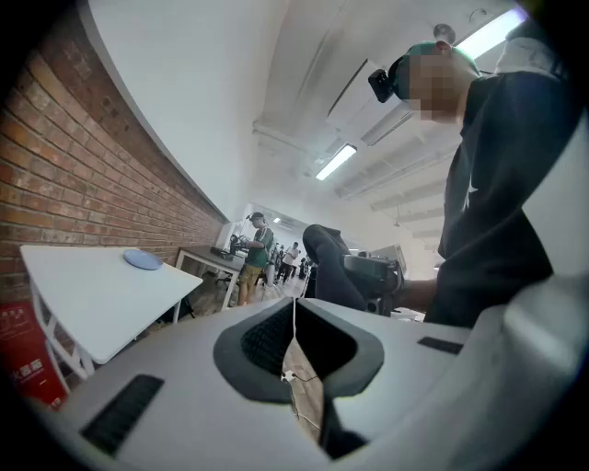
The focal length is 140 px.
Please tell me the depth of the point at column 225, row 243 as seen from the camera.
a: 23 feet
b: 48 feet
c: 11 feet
c
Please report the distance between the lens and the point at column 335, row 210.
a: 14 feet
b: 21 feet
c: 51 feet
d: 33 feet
a
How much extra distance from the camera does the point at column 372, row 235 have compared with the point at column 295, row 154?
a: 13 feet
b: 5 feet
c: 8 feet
b
